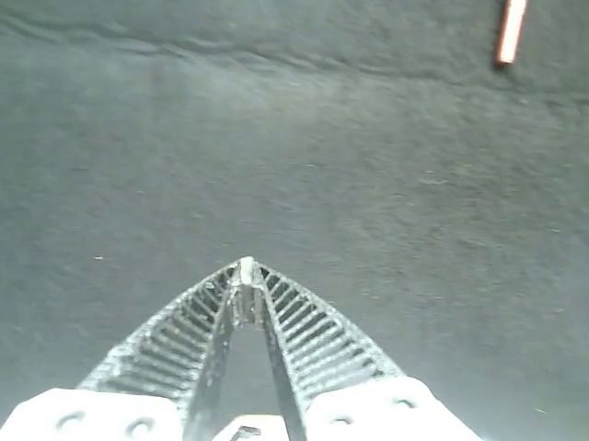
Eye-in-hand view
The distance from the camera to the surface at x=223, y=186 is 23 centimeters.
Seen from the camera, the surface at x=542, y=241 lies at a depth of 24 centimeters.
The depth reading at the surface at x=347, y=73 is 23 centimeters.
